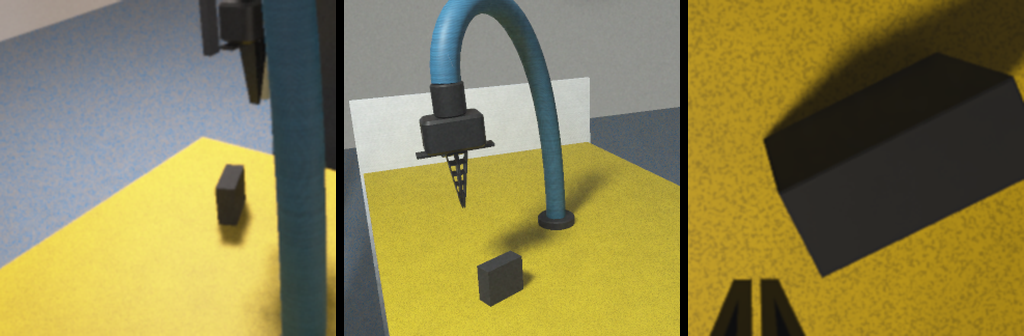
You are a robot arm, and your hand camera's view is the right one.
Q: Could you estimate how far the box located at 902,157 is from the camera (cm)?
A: 20.2 cm
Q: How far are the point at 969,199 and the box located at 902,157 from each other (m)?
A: 0.026 m
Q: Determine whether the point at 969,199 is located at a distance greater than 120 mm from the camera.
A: yes
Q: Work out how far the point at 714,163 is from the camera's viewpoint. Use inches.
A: 10.3 in
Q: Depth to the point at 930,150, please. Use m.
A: 0.203 m
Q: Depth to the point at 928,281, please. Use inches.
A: 11.7 in
